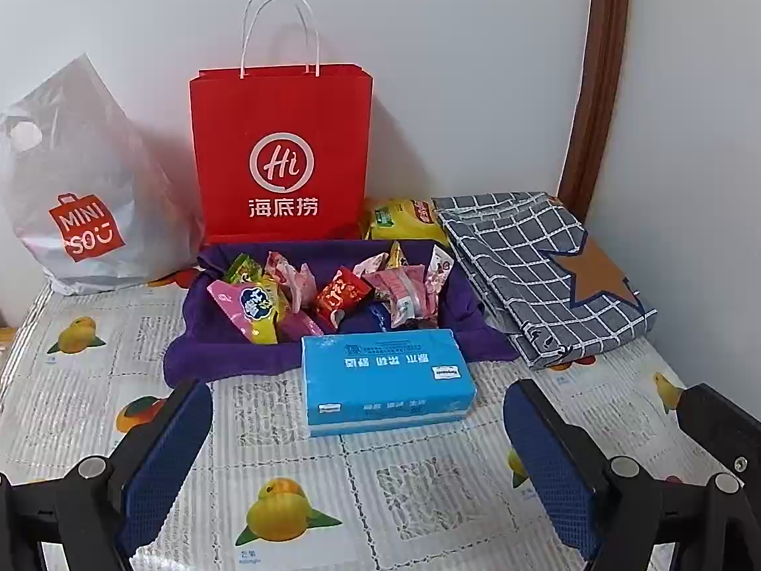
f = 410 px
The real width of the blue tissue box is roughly 9.2 cm.
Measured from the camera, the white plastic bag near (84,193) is 40.8 cm away.
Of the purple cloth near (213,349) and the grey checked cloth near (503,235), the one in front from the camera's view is the purple cloth.
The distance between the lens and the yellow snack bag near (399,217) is 63.6 cm.
